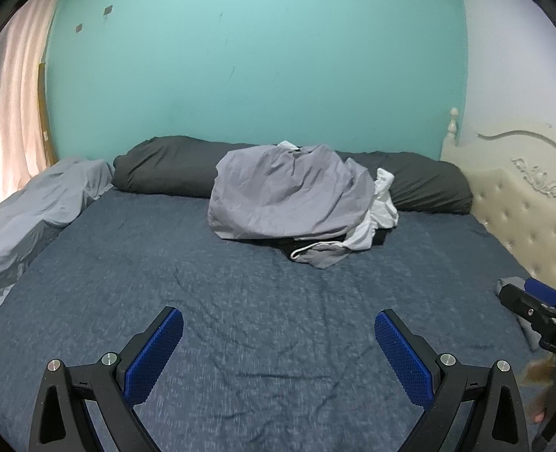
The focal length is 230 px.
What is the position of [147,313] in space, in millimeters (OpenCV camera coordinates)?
(-295, 194, 437)

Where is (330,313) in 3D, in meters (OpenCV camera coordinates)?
(0.119, 0.199, 0.493)

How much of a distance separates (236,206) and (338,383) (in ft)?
1.83

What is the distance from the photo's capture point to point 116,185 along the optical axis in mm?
942

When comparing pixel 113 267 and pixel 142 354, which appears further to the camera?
pixel 113 267

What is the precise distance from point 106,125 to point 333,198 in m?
1.41

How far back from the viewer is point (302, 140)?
1.18 metres

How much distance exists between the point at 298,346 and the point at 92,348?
1.476 ft

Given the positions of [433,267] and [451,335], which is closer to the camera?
[451,335]

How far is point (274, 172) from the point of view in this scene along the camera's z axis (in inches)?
30.93

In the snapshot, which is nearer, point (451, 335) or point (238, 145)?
point (451, 335)

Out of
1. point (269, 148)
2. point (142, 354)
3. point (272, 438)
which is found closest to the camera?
point (142, 354)

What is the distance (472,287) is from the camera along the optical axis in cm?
53.9

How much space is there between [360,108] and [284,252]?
915 mm

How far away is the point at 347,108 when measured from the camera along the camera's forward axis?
1.08 m

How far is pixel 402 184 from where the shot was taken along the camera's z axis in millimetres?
920

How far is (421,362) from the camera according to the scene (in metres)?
0.06

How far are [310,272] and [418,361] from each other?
55.8cm

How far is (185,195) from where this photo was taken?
3.076ft

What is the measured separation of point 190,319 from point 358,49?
135.7 centimetres

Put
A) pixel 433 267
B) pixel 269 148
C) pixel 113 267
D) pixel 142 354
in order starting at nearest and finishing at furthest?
1. pixel 142 354
2. pixel 113 267
3. pixel 433 267
4. pixel 269 148

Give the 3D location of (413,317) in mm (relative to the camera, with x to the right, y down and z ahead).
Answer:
(341, 224, 475)

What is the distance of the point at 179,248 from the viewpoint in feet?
2.16
